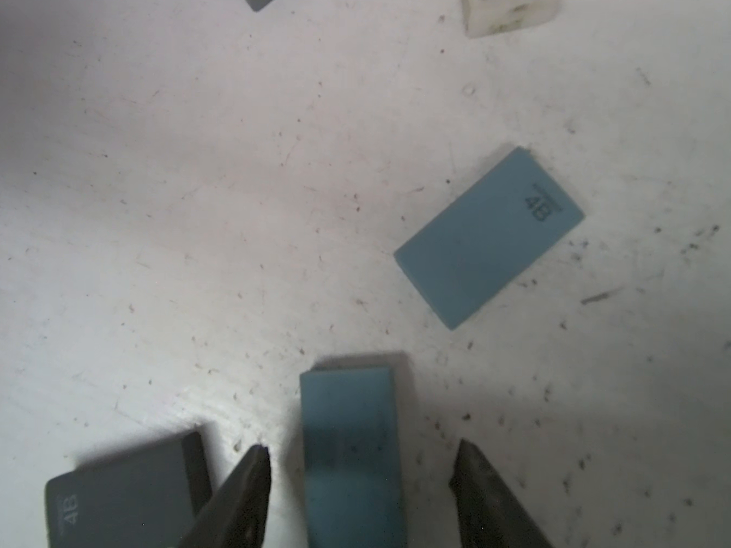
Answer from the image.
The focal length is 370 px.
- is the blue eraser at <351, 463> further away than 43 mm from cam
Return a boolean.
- true
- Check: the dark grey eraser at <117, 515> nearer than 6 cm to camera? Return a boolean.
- false
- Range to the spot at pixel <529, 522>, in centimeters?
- around 7.1 cm
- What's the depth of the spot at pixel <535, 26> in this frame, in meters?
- around 0.111 m
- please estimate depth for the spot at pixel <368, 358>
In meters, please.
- around 0.107 m
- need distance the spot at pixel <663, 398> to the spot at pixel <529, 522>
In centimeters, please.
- around 5.4 cm
